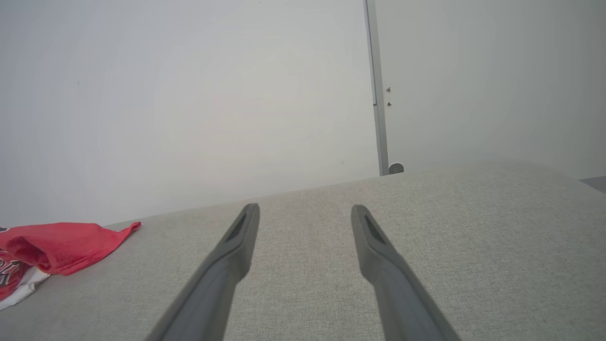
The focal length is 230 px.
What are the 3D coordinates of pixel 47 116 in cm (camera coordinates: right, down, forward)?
(-69.8, -14.8, 60.1)

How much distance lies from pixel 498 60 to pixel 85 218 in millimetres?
1288

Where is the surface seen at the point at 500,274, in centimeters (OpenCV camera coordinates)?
(18.3, 9.6, 20.6)

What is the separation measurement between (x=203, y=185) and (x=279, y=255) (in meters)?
0.476

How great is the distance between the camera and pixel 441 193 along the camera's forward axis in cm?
33.9

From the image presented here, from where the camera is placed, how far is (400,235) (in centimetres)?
27.5

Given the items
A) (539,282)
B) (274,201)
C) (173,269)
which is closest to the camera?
(539,282)

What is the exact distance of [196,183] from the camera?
0.679 meters

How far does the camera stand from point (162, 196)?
2.298 ft

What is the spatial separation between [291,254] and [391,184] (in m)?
0.210

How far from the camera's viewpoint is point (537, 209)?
0.890 ft

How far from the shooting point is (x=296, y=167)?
0.656 metres

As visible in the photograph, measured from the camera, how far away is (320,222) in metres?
0.330

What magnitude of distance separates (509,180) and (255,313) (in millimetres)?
395

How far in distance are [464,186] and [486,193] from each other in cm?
3.2

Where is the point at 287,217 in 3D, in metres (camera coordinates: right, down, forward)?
(-0.022, 0.073, 0.364)

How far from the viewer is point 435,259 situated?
0.237 metres

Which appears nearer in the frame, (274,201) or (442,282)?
(442,282)

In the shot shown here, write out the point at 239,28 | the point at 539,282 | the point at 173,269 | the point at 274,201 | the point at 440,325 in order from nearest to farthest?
the point at 440,325 → the point at 539,282 → the point at 173,269 → the point at 274,201 → the point at 239,28

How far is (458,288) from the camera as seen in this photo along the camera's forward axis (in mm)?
204

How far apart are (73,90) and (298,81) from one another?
582mm

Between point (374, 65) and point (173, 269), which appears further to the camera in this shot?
point (374, 65)

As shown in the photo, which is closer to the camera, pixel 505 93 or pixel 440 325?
pixel 440 325
